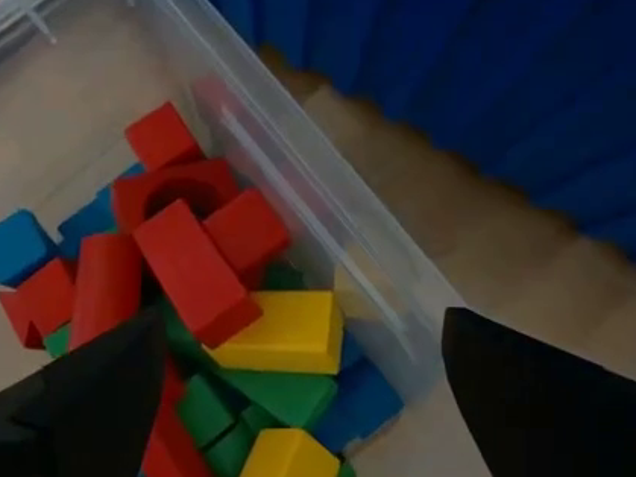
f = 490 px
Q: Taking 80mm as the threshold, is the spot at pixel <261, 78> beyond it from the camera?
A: Yes.
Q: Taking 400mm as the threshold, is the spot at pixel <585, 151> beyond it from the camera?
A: No.
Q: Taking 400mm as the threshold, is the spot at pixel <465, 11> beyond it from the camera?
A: No.
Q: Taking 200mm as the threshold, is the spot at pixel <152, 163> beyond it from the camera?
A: Yes.
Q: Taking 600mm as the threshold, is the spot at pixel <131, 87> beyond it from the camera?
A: No.
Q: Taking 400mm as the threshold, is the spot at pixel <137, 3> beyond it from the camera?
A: No.
